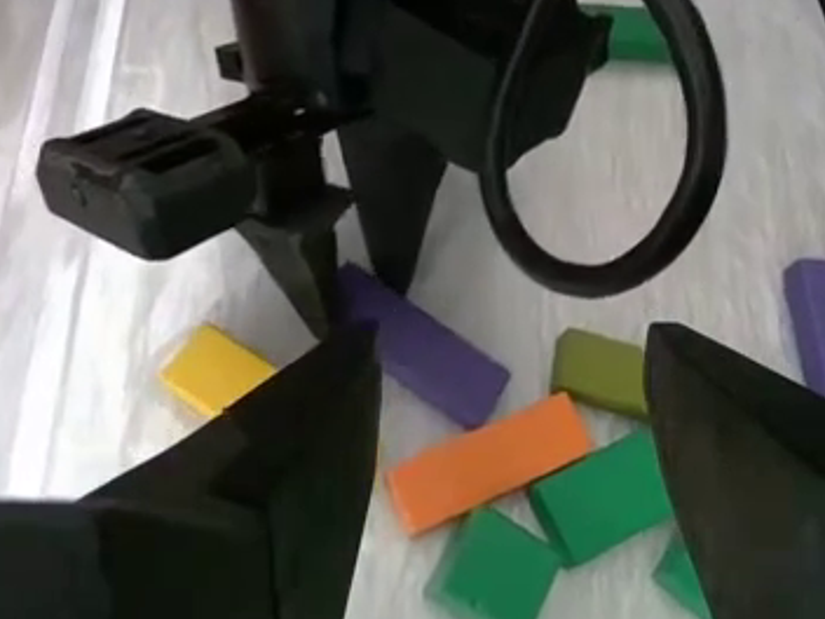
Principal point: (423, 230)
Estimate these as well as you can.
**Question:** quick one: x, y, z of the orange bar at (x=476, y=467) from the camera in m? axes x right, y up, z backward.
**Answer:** (0.018, -0.082, -0.262)

